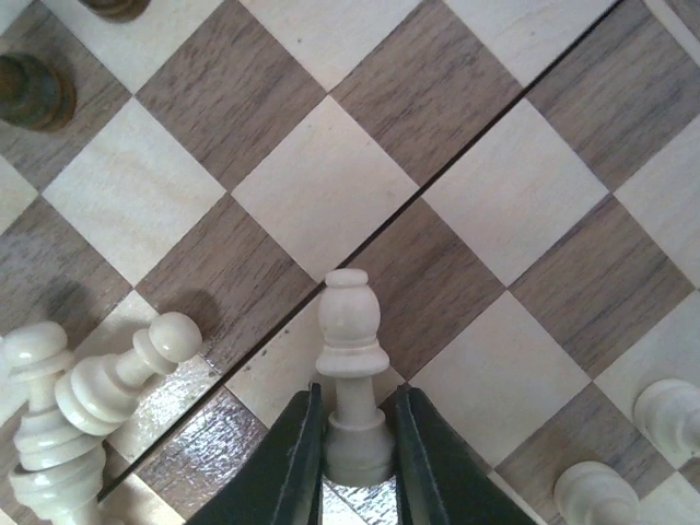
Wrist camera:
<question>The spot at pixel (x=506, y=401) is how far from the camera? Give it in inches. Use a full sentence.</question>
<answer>The camera is separated from the spot at pixel (x=506, y=401) by 3.8 in.</answer>
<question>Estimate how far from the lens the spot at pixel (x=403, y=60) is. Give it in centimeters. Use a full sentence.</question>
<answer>The camera is separated from the spot at pixel (x=403, y=60) by 9.1 cm.</answer>
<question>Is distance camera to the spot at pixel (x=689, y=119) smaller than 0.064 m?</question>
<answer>no</answer>
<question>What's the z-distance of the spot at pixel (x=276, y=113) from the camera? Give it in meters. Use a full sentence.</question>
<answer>The range from the camera to the spot at pixel (x=276, y=113) is 0.092 m.</answer>
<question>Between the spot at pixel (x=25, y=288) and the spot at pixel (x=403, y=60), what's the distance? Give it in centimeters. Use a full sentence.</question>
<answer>The spot at pixel (x=25, y=288) and the spot at pixel (x=403, y=60) sit about 9.8 cm from each other.</answer>
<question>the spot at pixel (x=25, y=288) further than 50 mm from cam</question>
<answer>yes</answer>
